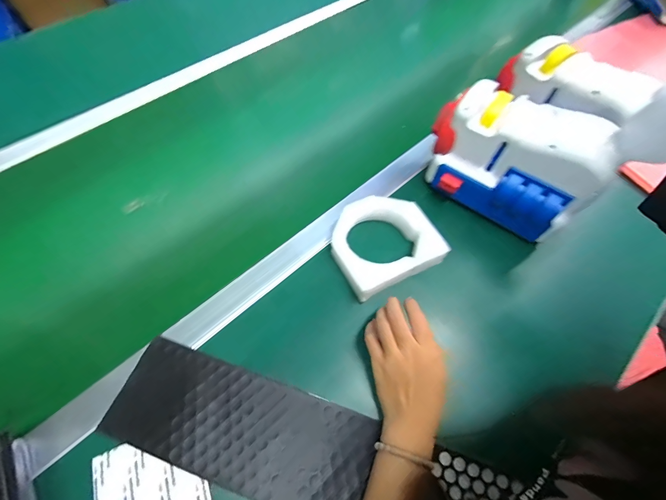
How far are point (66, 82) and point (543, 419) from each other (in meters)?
1.19

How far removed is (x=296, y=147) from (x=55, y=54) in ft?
4.21

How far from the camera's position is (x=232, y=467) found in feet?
0.97

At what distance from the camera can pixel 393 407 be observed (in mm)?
291

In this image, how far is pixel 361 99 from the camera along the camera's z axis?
6.375ft

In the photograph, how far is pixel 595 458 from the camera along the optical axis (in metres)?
0.39

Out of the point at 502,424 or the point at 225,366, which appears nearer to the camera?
the point at 225,366

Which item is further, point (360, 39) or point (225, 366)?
point (360, 39)

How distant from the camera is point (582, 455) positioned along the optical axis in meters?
0.39

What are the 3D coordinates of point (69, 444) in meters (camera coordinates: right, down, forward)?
(-0.285, 0.211, 0.331)

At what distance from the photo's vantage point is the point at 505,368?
1.487 feet

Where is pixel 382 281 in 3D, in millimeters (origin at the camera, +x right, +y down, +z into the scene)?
(57, 37, 355)

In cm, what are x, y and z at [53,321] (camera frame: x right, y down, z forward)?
(-59.9, 15.3, 65.3)

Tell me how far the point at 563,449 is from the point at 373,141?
6.290 ft

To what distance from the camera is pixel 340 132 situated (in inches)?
82.79

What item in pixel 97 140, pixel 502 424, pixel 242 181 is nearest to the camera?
pixel 502 424

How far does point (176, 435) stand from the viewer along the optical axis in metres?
0.31

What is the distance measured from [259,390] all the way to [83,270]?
2.115 ft

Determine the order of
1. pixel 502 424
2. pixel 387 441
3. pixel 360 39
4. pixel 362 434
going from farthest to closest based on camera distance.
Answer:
1. pixel 360 39
2. pixel 502 424
3. pixel 362 434
4. pixel 387 441

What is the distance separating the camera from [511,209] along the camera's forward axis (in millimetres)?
392

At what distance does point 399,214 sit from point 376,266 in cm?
8.2

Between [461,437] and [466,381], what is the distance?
0.08 m
